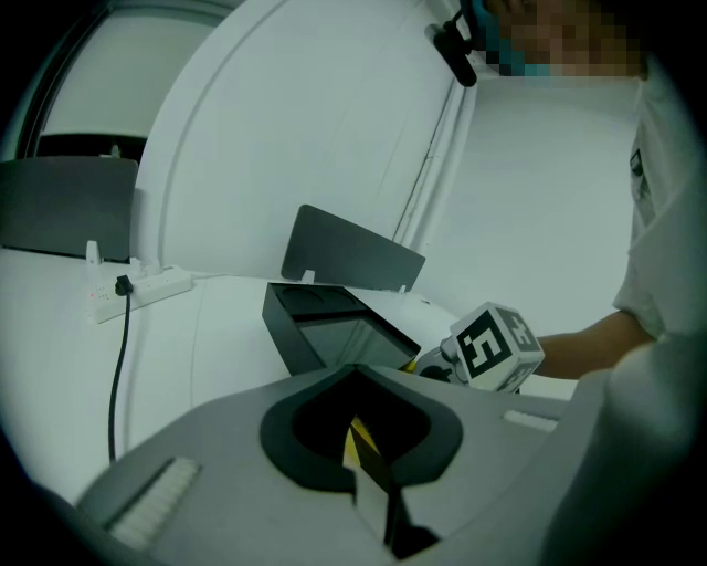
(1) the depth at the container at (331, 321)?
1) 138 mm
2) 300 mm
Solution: 2
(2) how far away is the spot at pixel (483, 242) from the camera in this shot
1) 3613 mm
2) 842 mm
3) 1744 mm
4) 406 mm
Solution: 2
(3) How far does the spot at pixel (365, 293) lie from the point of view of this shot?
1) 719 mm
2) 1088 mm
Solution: 1
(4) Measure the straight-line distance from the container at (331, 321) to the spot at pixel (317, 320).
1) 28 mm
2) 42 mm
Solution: 1
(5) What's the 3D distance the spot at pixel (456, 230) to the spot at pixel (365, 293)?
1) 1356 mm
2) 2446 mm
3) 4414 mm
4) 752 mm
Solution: 4
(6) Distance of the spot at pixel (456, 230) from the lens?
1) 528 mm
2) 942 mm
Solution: 2
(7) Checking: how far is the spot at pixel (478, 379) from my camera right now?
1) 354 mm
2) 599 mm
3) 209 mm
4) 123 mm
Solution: 4
